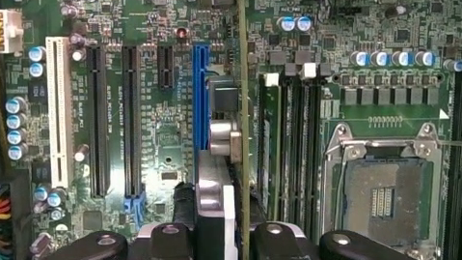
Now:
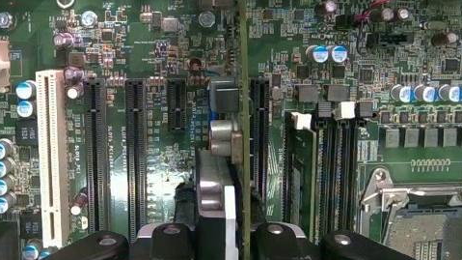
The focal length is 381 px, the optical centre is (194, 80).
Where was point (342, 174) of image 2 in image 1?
[308, 128]
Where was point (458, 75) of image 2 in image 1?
[409, 44]
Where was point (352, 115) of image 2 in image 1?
[314, 74]
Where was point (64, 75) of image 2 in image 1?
[69, 41]
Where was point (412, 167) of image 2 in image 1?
[369, 123]
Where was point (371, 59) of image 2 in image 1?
[333, 29]
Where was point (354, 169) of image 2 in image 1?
[318, 124]
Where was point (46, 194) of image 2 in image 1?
[55, 142]
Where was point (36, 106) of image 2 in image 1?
[45, 68]
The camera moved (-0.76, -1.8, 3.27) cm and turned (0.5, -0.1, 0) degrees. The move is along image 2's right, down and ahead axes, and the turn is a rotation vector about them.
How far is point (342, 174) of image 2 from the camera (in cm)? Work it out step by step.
Same point in image 1: (308, 128)
Lens distortion: small
Without the rotation = (308, 128) rotated by (-0.5, 0.1, 0) degrees = (309, 131)
Shift in y = 131 − 174 = -43 px
Pixels from centre = 131 − 80 = 51 px
Depth = (focal length × move down − pixels from centre × move ahead) / shift = (381 × (-1.8) − 51 × 3.27) / (-43) = (-685.8 − 166.77) / (-43) = -852.57 / (-43) = 19.8 cm
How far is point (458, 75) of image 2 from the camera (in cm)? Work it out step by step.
Same point in image 1: (409, 44)
Lens distortion: small
Without the rotation = (409, 44) rotated by (-0.5, 0.1, 0) degrees = (410, 47)
Shift in x = 410 − 458 = -48 px
Pixels from centre = 410 − 194 = 216 px
Depth = (focal length × move right − pixels from centre × move ahead) / shift = (381 × (-0.76) − 216 × 3.27) / (-48) = (-289.56 − 706.32) / (-48) = -995.88 / (-48) = 20.7 cm
